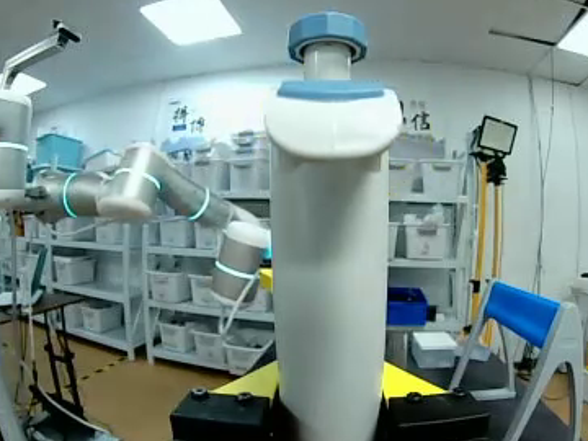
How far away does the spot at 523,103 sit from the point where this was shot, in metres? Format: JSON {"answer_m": 2.43}
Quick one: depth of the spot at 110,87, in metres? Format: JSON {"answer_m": 3.27}
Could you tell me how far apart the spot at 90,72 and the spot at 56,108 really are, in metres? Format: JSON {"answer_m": 1.32}
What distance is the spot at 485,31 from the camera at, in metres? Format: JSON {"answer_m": 1.99}
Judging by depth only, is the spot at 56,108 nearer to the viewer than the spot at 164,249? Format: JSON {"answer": false}
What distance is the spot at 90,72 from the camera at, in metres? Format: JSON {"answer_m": 2.86}
